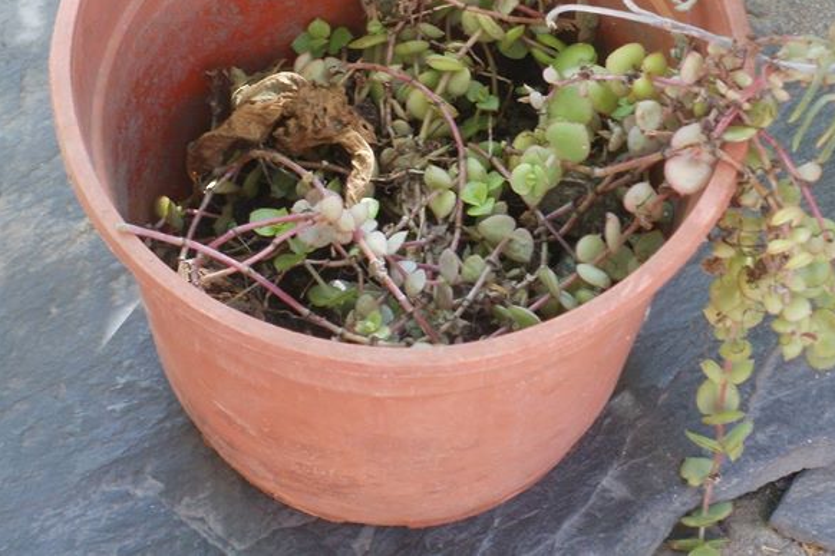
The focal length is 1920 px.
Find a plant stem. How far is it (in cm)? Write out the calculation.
Pixel: (247, 272)
Edge pixels: (121, 224), (368, 341)
Span in the image = √((368 - 121)² + (341 - 224)²) = 273 px
Real span ≈ 7.1 cm
Distance from the camera = focal length × real span / span in the image = 1920 × 7.1 / 273 = 49.9 cm
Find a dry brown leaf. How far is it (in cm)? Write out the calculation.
Pixel: (290, 128)
Edge pixels: (194, 141), (373, 132)
Span in the image = √((373 - 194)² + (141 - 132)²) = 179 px
Real span ≈ 4.9 cm
Distance from the camera = focal length × real span / span in the image = 1920 × 4.9 / 179 = 52.6 cm
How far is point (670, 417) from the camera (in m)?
0.560
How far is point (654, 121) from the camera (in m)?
0.484
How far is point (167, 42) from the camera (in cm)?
52.7
